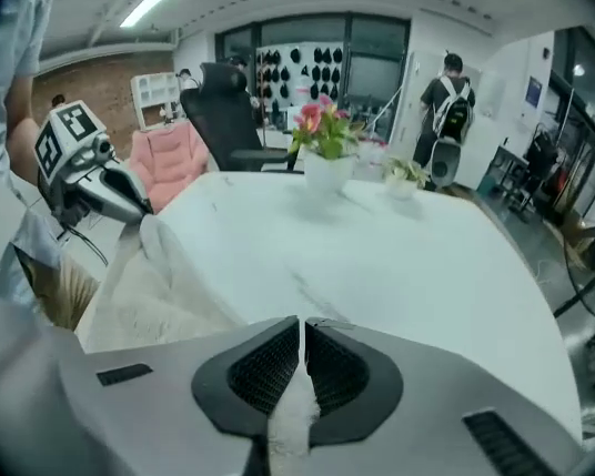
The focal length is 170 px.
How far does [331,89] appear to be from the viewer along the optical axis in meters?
2.22

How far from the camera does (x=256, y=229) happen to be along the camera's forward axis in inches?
8.74

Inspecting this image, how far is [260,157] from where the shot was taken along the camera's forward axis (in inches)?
21.52

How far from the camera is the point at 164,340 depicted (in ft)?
0.39

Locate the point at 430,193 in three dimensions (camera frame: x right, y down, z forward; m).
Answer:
(0.315, -0.106, 0.328)

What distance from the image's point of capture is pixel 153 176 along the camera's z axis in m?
1.07

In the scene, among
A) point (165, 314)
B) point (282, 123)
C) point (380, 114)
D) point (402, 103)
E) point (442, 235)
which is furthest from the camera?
point (282, 123)

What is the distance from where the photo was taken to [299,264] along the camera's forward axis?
18.1 cm

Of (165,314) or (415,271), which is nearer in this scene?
(165,314)

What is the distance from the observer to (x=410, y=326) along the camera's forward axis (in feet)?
0.42

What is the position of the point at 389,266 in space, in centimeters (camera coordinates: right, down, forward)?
(10.7, 3.4, 18.0)

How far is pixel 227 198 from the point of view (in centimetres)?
27.8

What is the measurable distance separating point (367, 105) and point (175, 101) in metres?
3.58

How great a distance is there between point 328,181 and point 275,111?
11.232 feet

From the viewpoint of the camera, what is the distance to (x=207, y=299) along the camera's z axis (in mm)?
148

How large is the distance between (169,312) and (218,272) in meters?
0.06

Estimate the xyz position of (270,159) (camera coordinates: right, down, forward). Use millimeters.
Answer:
(-94, -269, 539)

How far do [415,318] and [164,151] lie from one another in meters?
1.74

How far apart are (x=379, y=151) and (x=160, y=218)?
2547mm

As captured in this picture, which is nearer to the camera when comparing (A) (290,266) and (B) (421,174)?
(A) (290,266)

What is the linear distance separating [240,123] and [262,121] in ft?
8.46

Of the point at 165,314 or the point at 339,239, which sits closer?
the point at 165,314

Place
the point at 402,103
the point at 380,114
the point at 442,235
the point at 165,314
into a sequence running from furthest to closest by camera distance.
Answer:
the point at 380,114 > the point at 402,103 > the point at 442,235 > the point at 165,314
